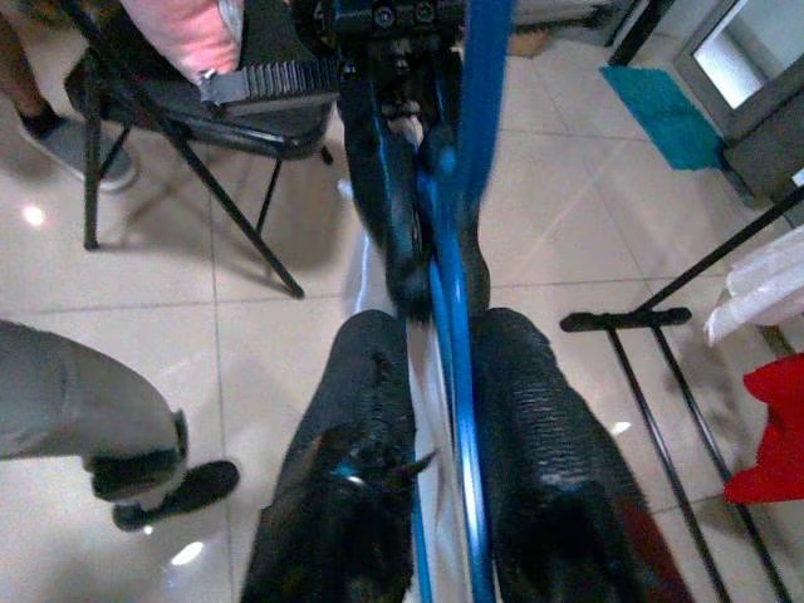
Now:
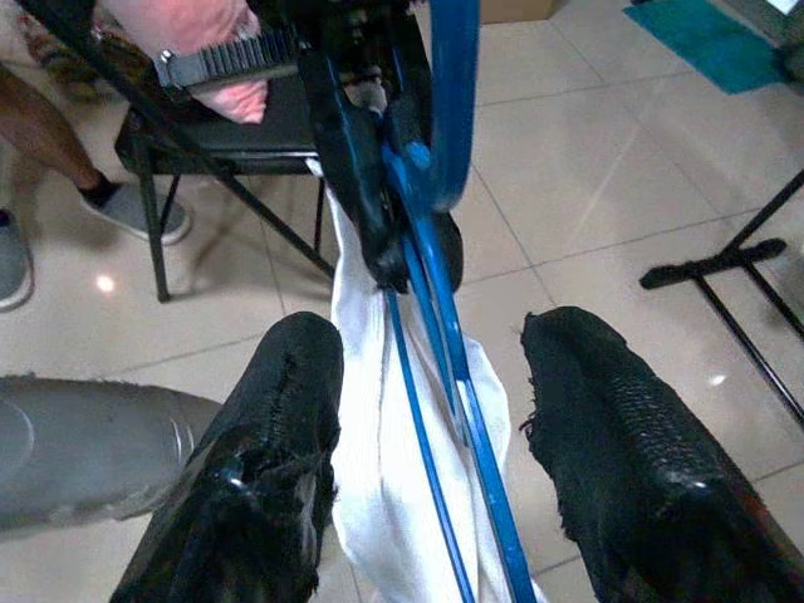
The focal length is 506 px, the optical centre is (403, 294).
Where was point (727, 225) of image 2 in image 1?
[646, 287]
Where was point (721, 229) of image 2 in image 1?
[640, 289]
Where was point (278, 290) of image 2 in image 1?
[212, 262]
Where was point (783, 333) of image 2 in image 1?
[674, 398]
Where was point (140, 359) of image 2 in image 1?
[50, 304]
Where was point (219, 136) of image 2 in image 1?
[177, 97]
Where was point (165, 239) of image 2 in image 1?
[103, 186]
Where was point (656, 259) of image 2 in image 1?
[579, 305]
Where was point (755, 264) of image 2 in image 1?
[662, 327]
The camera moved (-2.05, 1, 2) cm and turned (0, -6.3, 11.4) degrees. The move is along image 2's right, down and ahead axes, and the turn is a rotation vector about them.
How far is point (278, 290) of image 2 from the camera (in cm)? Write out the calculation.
In image 1: (212, 262)
Lens distortion: small
Without the rotation = (212, 262) rotated by (0, 6.3, -11.4) degrees = (271, 295)
Shift in x = 271 - 278 = -7 px, too small to triangulate
Estimated depth ≈ 105.2 cm
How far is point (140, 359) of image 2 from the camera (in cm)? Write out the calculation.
In image 1: (50, 304)
Lens distortion: small
Without the rotation = (50, 304) rotated by (0, 6.3, -11.4) degrees = (135, 363)
Shift in x = 135 - 140 = -5 px, too small to triangulate
Estimated depth ≈ 96.3 cm
